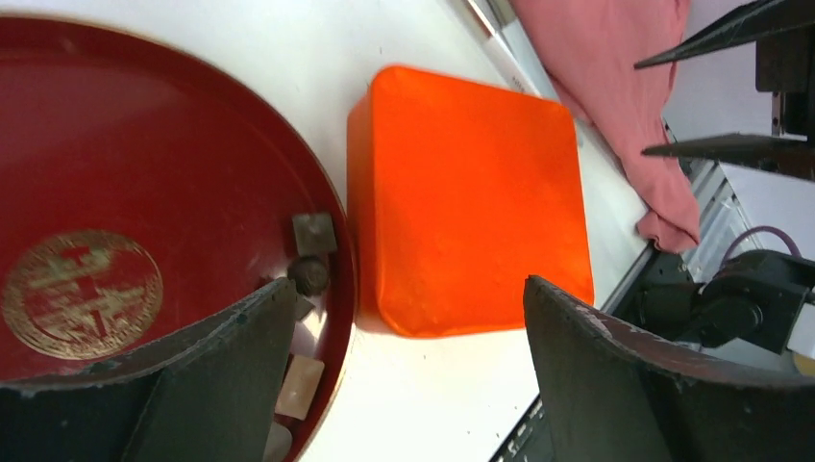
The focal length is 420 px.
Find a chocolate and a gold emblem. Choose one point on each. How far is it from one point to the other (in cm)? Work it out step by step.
Chocolate: pixel (313, 234), depth: about 27.8 cm
Gold emblem: pixel (82, 294), depth: about 22.6 cm
Difference in the image plane: about 12.0 cm
Depth difference = 27.8 - 22.6 = 5.2 cm
Straight-line distance = sqrt(difference in the image plane^2 + depth difference^2) = sqrt(12.0^2 + 5.2^2) = 13.1 cm
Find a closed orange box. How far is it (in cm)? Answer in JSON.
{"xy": [471, 192], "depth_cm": 29.7}
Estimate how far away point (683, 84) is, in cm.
58.9
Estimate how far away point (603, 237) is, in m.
0.46
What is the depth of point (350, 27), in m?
0.34
